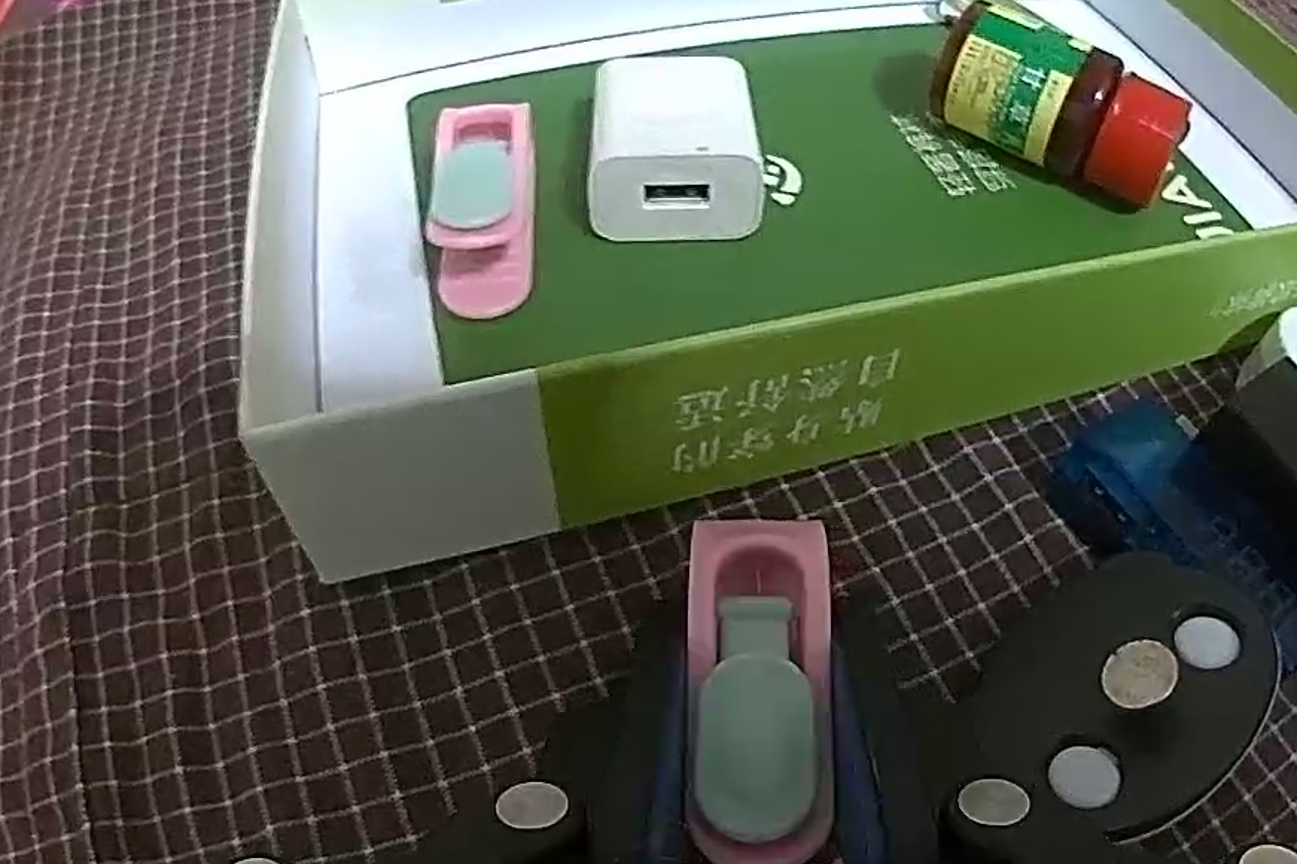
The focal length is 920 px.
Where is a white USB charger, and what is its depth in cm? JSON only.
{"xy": [673, 149], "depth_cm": 16.2}
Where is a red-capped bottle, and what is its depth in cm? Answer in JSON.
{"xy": [1056, 102], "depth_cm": 18.0}
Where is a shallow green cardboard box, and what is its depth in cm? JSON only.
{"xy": [900, 404], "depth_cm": 13.8}
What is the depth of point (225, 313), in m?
0.162
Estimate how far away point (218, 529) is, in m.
0.130
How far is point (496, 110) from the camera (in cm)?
16.8
